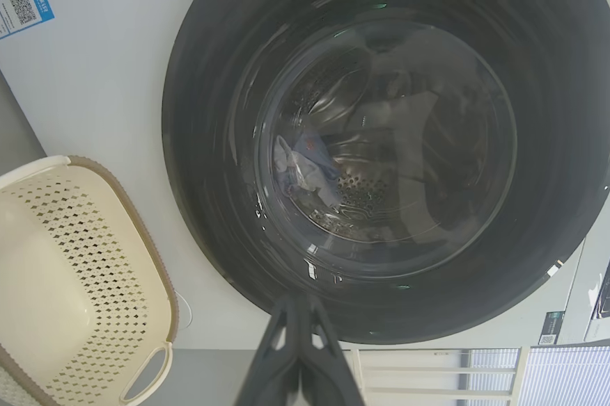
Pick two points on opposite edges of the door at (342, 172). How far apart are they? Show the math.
Real span ~ 45.4 cm
Edge pixels: (168, 172), (607, 172)
Span in pixels = 607 - 168 = 439 px
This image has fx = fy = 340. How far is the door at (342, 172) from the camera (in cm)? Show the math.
Depth = focal length * real span / span in pixels = 340 * 45.4 / 439 = 35.2 cm
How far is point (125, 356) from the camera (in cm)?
47.6
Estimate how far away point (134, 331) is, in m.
0.507
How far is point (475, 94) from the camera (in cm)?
34.5
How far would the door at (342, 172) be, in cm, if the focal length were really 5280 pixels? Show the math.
Depth = focal length * real span / span in pixels = 5280 * 45.4 / 439 = 546.0 cm
